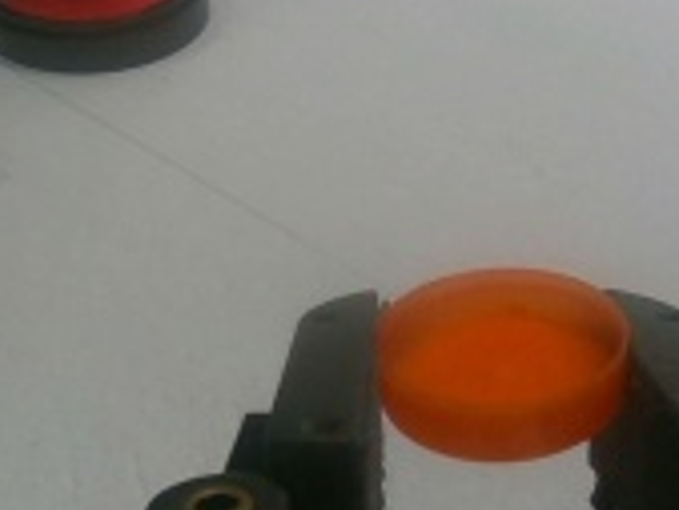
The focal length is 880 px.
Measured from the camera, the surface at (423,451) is 165 millimetres away.
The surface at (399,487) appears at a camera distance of 159 millimetres.
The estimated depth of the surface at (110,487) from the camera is 159 millimetres.
